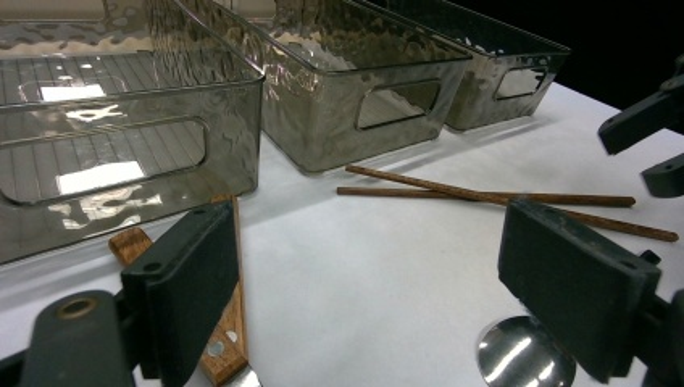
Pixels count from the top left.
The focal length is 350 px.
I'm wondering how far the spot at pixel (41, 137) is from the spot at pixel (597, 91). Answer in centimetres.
Approx. 118.5 cm.
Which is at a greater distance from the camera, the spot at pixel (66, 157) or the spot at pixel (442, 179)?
The spot at pixel (442, 179).
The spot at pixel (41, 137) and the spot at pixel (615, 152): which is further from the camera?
The spot at pixel (615, 152).
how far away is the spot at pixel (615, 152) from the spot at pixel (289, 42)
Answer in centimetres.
Approx. 38.1 cm.
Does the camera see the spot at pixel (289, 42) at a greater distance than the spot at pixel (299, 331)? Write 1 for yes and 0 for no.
1
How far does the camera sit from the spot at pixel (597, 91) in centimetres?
Approx. 95.1 cm.
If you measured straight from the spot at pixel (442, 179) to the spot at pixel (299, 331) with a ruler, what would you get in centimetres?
Approx. 17.0 cm.
